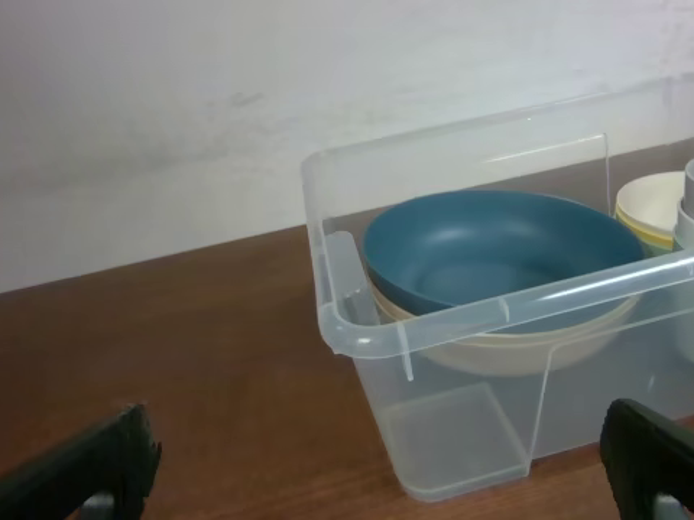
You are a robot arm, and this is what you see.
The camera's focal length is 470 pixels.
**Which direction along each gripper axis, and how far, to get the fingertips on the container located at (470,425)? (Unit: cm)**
right: 4.4; down: 10.5; forward: 10.4

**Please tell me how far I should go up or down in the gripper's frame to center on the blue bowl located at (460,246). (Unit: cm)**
down: 10.3

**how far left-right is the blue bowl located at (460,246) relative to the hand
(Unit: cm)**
right: 6.9

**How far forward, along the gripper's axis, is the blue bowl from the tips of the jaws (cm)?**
31.7

